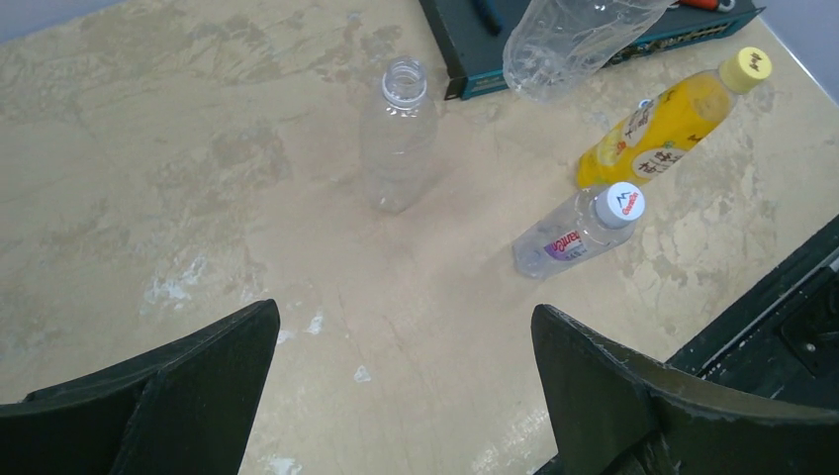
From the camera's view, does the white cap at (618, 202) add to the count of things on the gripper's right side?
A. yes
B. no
A.

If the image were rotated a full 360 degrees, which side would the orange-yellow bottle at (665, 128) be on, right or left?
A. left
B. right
B.

